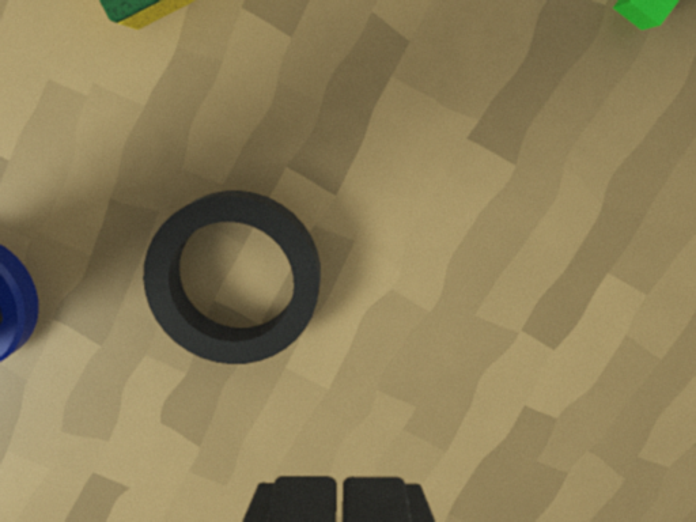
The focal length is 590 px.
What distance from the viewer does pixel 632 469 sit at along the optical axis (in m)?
0.415

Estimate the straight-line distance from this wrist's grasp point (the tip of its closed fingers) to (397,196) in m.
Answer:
0.292

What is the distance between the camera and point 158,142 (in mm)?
361

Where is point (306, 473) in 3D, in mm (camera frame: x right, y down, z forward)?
(-29, 151, 419)

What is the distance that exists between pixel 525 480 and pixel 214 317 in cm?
24.6

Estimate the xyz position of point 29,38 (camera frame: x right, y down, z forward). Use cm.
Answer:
(-18.7, -13.0, 34.7)

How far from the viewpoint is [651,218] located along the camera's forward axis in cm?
37.0

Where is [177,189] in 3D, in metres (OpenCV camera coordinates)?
(-0.106, -0.044, 0.369)

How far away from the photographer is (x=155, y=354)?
39.7 cm

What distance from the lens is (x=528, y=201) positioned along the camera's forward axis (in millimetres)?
368

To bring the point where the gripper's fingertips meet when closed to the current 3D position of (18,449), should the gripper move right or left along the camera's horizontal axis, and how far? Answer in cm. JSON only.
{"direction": "left", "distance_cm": 23.1}

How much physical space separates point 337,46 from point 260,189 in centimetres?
9.7

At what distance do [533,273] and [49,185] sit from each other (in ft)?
1.019

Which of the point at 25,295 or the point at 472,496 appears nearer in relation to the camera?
the point at 25,295

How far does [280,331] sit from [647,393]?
25.1 centimetres

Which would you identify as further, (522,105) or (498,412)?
(498,412)

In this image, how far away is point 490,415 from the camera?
1.332 feet

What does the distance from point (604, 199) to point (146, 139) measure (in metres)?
0.285

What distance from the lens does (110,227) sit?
0.375m

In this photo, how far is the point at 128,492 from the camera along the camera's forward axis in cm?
42.5

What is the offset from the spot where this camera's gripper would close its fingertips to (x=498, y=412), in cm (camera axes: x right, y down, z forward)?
(10.4, 6.5, 31.6)

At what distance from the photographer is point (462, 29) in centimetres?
34.3

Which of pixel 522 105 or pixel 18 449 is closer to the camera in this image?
pixel 522 105

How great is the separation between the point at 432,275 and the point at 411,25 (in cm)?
15.2

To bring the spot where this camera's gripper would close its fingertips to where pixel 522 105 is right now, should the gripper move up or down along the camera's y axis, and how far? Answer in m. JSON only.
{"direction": "up", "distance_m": 0.132}
